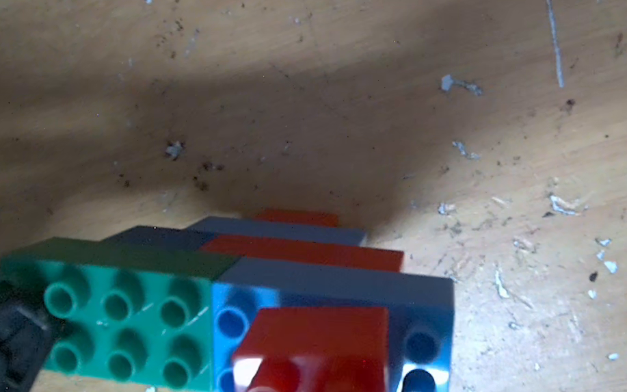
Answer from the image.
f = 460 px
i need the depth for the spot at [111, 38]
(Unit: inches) About 8.0 in.
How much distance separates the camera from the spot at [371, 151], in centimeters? About 18.3 cm.
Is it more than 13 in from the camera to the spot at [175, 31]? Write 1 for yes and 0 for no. 0
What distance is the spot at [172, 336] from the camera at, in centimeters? About 12.7 cm.
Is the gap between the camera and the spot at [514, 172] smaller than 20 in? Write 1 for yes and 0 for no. 1
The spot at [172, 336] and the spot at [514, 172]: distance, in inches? About 5.1 in.
